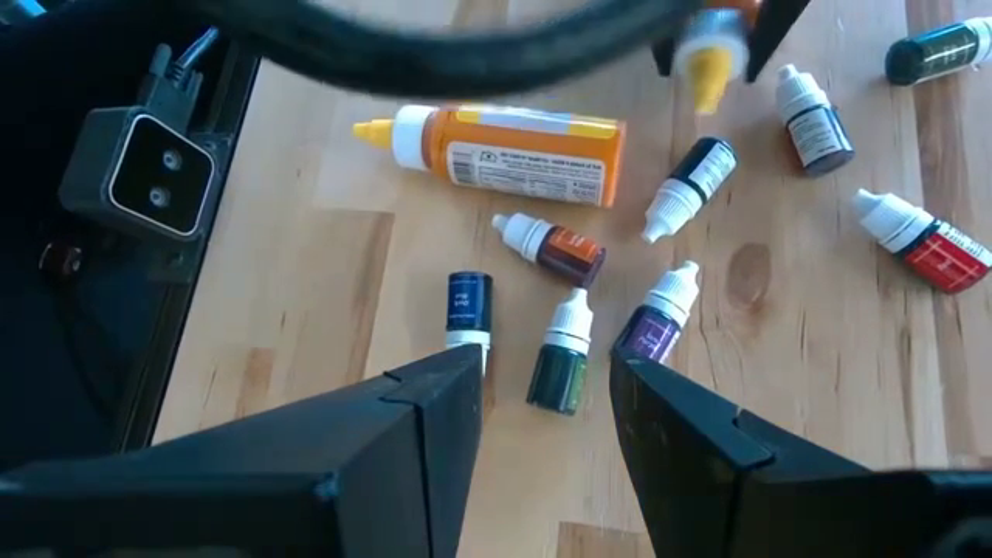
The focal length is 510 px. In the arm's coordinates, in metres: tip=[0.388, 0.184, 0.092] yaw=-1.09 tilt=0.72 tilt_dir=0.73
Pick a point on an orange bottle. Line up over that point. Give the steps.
Orange bottle: at (521, 152)
Spot straight below the gripper: (580, 402)
Offset right in the picture: about -0.016 m
Offset up in the picture: about 0.094 m
Picture right, in the arm's axes = (cos(yaw), sin(yaw)) = (cos(-1.09), sin(-1.09)) = (0.462, -0.887)
Picture up, in the arm's axes = (-sin(yaw), cos(yaw)) = (0.887, 0.462)
Move = offset right * picture right + offset up * picture up = -0.016 * (0.462, -0.887) + 0.094 * (0.887, 0.462) = (0.076, 0.058) m
Target = tip + move = (0.388, 0.184) + (0.076, 0.058) = (0.464, 0.242) m
Length of the move = sqrt(0.076^2 + 0.058^2) = 0.096 m
Lined up before the move (within 0.02 m)? 0.096 >= 0.02, so no
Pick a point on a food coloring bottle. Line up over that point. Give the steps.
Food coloring bottle: at (935, 248)
Spot straight below the gripper: (580, 402)
Offset right in the picture: about 0.128 m
Offset up in the picture: about 0.051 m
Picture right, in the arm's axes = (cos(yaw), sin(yaw)) = (cos(-1.09), sin(-1.09)) = (0.462, -0.887)
Picture up, in the arm's axes = (-sin(yaw), cos(yaw)) = (0.887, 0.462)
Move = offset right * picture right + offset up * picture up = 0.128 * (0.462, -0.887) + 0.051 * (0.887, 0.462) = (0.104, -0.090) m
Target = tip + move = (0.388, 0.184) + (0.104, -0.090) = (0.492, 0.094) m
Length of the move = sqrt(0.104^2 + (-0.090)^2) = 0.138 m
Lined up before the move (within 0.02 m)? 0.138 >= 0.02, so no
